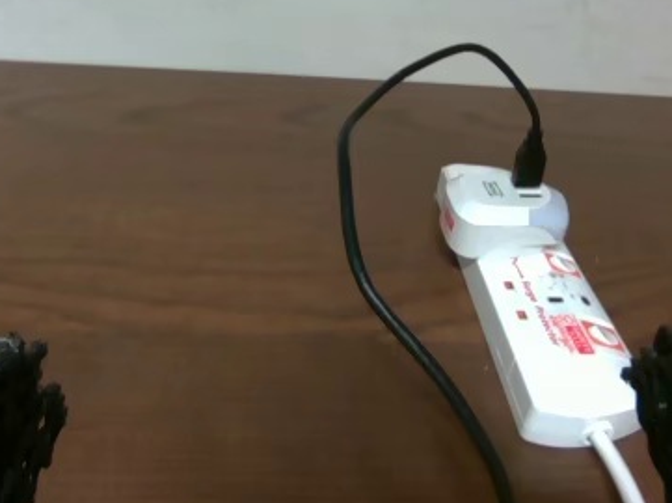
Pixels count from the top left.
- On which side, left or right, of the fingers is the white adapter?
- Right
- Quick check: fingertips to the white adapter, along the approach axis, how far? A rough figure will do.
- 16cm
